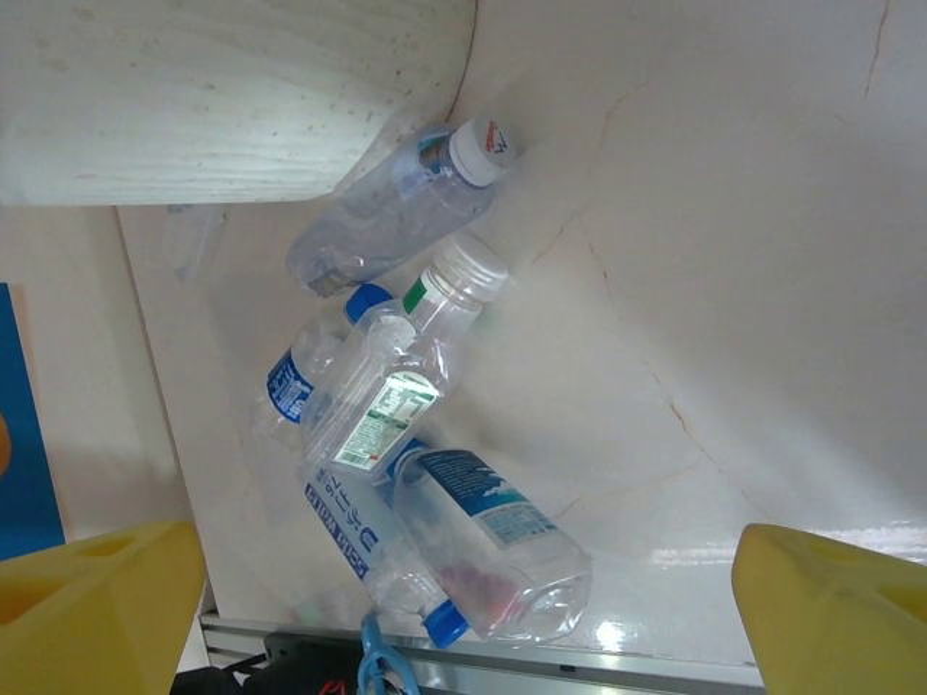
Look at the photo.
[INFO] Euclidean the bottle @ (x=429, y=188)–the white cap @ (x=481, y=148): 35 millimetres
[INFO] the bottle @ (x=429, y=188) - width: 54 millimetres
[INFO] required jaw opening for the white cap @ (x=481, y=148): 30 millimetres
[INFO] sensor-to-bottle @ (x=429, y=188) distance: 293 millimetres
